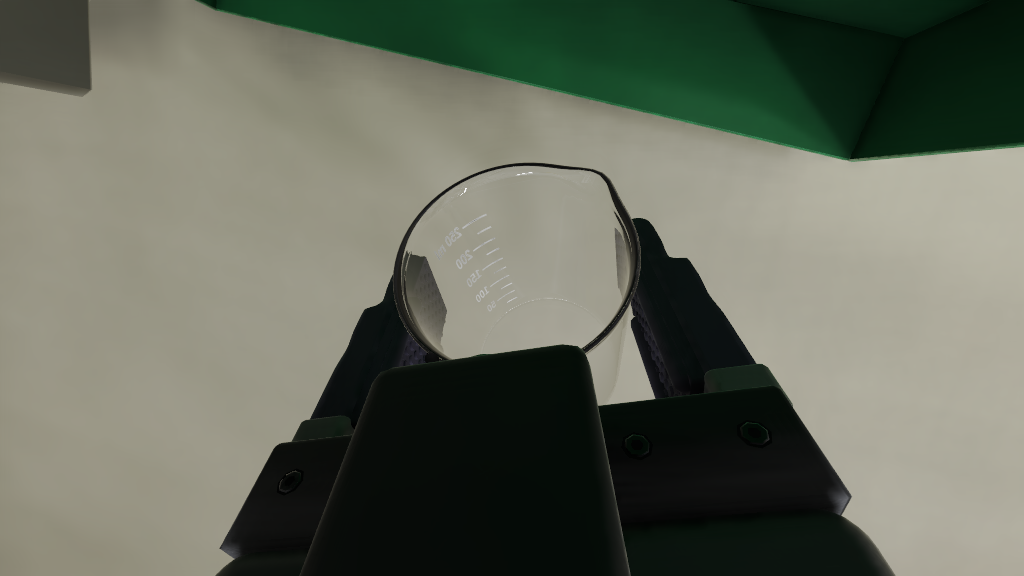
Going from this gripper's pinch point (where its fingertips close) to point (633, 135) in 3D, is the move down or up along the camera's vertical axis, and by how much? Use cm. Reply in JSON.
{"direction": "up", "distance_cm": 8.3}

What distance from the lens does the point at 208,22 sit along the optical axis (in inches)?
10.06

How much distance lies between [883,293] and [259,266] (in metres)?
0.411

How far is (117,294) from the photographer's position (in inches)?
12.38

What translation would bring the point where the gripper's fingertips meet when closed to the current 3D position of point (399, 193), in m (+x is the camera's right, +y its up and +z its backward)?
(-0.079, 0.055, -0.109)

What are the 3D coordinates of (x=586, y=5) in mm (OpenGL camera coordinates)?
(34, 131, -187)

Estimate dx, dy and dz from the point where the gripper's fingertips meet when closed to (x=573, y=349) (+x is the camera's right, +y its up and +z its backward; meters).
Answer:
(0.003, -0.016, 0.103)

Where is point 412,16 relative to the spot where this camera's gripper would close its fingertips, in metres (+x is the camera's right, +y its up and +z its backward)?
(-0.054, 0.126, -0.041)

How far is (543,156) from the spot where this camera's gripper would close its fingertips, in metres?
0.119

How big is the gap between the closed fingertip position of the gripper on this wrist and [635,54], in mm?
119

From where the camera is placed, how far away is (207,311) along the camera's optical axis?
12.12 inches

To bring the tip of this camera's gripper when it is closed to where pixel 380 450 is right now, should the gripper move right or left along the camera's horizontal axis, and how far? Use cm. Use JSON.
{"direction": "left", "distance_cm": 2.0}

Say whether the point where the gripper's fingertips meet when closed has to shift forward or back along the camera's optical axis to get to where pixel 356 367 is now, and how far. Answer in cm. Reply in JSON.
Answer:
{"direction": "back", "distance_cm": 5.0}

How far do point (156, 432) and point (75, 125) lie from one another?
9.61 inches

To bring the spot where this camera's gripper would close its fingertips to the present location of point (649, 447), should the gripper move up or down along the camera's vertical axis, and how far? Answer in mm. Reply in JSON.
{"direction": "down", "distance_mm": 33}

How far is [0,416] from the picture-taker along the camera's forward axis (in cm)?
36.2

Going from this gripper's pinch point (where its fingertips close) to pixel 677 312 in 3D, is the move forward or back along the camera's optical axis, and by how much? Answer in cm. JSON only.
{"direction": "back", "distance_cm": 5.7}

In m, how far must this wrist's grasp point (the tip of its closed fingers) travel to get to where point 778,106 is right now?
0.143

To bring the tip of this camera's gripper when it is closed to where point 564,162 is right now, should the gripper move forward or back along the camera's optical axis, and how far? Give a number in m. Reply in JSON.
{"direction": "forward", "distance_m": 0.091}

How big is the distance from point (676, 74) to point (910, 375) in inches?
9.53
